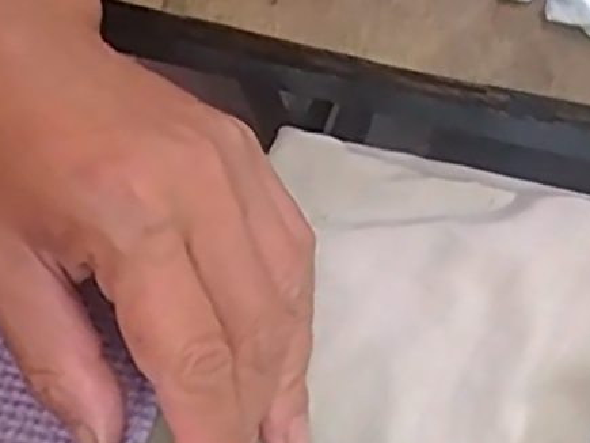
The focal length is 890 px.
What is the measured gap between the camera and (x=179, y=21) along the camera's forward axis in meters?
0.296

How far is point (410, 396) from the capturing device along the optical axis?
251 mm

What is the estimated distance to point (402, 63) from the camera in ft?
0.912

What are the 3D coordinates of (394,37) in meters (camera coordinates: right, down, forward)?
(0.031, -0.058, 0.281)

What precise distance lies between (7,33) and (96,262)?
0.072m

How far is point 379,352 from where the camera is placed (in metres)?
0.261

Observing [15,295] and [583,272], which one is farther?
[583,272]

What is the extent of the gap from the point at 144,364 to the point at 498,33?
0.149m

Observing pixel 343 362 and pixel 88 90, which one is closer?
pixel 88 90

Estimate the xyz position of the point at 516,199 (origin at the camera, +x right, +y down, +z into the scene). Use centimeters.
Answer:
(7.1, -0.7, 27.9)

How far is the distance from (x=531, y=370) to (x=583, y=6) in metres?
0.109

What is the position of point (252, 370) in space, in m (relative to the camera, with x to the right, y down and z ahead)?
(-0.010, 0.036, 0.223)

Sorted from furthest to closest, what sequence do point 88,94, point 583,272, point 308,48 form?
1. point 308,48
2. point 583,272
3. point 88,94

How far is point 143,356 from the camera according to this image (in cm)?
21.0

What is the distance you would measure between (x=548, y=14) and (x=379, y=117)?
65 millimetres

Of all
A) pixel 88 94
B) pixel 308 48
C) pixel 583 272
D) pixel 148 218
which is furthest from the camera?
pixel 308 48

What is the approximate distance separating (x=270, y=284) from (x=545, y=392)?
0.085 meters

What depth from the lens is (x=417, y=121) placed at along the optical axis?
0.292 m

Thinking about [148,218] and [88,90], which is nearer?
[148,218]

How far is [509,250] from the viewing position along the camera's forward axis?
26.6 cm

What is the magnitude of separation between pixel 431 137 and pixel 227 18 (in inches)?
2.98

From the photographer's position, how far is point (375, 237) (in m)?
0.280

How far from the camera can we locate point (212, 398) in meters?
0.213
